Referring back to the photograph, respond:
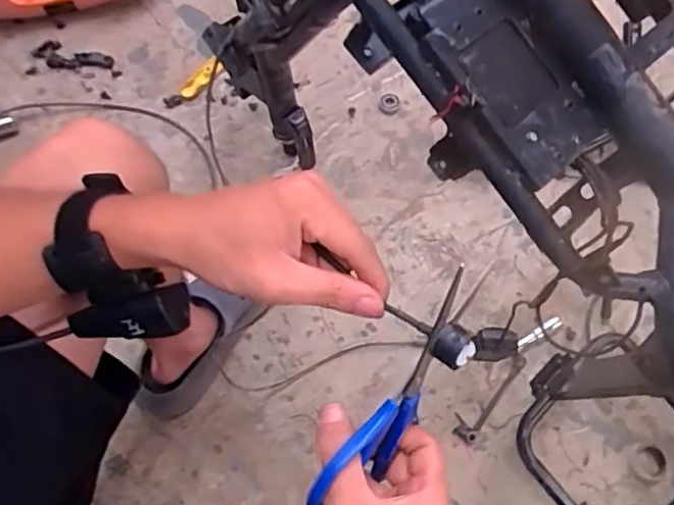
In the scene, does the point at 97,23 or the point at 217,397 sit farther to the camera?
the point at 97,23

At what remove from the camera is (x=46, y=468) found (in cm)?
46.6

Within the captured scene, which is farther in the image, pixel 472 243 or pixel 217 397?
pixel 472 243

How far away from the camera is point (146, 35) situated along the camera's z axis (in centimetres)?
103.9

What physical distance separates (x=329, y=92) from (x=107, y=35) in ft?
1.197

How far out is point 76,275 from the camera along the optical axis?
0.377m

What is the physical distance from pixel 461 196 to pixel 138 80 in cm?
53.1

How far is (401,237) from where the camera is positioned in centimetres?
92.0

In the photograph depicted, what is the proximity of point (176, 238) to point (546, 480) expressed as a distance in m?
0.586

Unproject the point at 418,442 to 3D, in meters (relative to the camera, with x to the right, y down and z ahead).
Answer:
(0.049, 0.114, 0.381)

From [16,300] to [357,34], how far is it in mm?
272

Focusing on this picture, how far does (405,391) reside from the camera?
34.7 cm

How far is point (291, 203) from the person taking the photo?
0.329m

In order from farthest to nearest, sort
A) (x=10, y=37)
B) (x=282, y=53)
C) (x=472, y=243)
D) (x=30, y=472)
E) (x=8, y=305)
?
(x=10, y=37) → (x=472, y=243) → (x=282, y=53) → (x=30, y=472) → (x=8, y=305)

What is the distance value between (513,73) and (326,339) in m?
0.536

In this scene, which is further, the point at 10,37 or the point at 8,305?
the point at 10,37

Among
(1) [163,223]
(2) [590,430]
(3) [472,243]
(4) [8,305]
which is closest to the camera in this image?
(1) [163,223]

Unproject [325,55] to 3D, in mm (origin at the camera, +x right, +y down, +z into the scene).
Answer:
(-18, -321, 1035)

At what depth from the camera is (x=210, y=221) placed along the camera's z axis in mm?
344

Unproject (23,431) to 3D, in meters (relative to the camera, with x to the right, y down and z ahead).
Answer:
(-0.215, 0.123, 0.456)

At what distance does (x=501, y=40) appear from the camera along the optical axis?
40.9 centimetres

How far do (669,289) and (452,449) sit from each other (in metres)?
0.488

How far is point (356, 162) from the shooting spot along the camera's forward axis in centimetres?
96.9
